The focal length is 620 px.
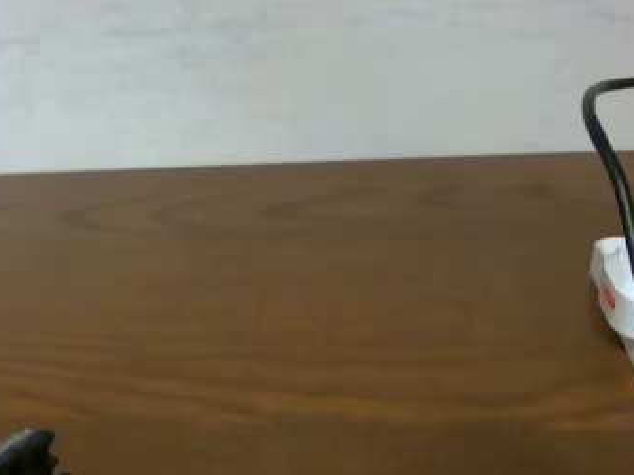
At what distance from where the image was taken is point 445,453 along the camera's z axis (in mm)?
297

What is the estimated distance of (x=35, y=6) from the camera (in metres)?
0.591

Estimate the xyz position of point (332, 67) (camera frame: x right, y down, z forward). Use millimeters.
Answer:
(15, -162, 585)

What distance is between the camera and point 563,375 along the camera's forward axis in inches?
13.15

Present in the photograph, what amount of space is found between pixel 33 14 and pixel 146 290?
324 millimetres

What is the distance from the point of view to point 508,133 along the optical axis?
594mm

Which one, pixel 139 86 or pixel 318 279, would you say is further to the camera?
pixel 139 86

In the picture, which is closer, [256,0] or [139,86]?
[256,0]

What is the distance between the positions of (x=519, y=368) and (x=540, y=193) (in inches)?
8.92

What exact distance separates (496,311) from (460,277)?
0.045 meters

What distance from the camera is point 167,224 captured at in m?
0.544

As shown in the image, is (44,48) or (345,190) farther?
(44,48)

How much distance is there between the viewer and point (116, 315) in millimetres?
429

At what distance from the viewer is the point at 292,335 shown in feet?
1.279

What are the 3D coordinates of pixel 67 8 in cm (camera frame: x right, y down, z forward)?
(-23.6, -21.7, 58.8)

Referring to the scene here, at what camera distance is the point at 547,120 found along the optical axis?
0.582 meters

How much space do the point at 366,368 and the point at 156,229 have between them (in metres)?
0.259

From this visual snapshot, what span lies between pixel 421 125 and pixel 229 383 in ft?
1.139

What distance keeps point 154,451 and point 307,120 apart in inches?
14.99

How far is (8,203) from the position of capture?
617 millimetres

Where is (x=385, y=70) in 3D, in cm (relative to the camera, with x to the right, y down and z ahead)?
(6.5, -15.7, 57.9)

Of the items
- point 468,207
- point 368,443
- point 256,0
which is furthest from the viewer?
point 256,0

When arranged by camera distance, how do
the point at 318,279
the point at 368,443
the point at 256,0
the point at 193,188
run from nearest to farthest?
the point at 368,443, the point at 318,279, the point at 256,0, the point at 193,188
